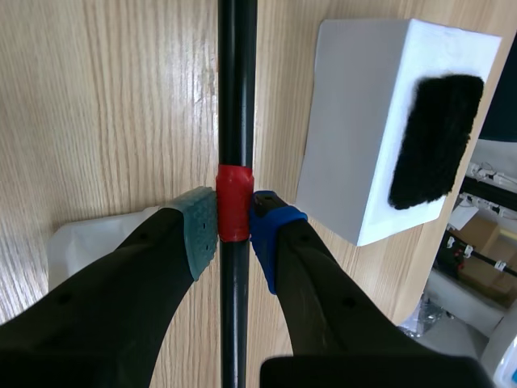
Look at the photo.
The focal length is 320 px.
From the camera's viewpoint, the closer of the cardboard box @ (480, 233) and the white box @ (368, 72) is the white box.
